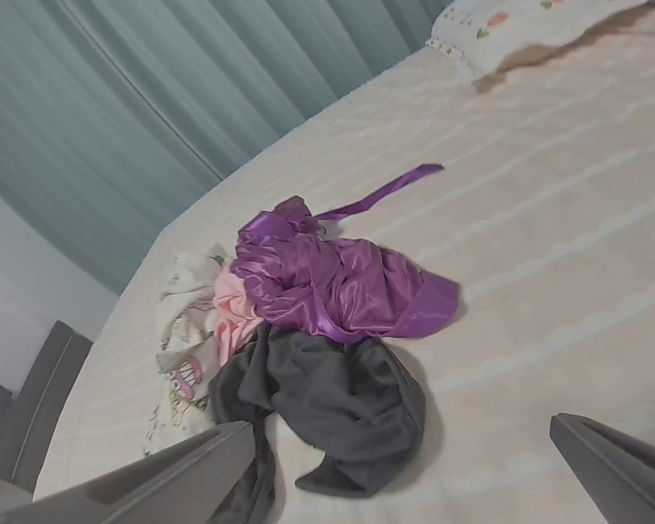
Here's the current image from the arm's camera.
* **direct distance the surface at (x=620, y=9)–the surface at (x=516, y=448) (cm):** 70
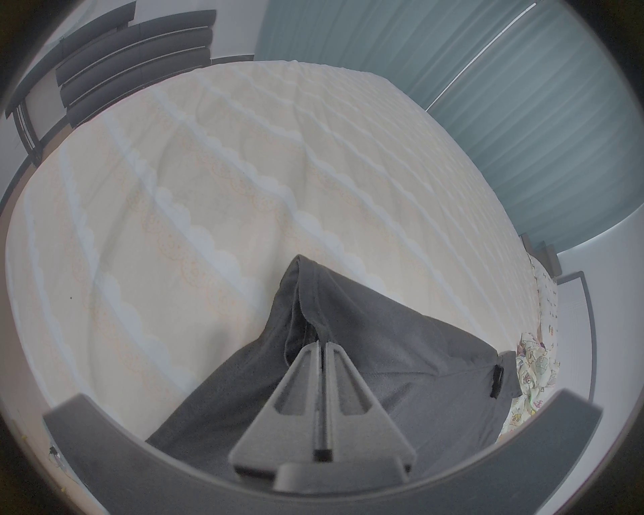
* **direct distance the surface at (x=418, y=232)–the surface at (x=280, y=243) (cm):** 18
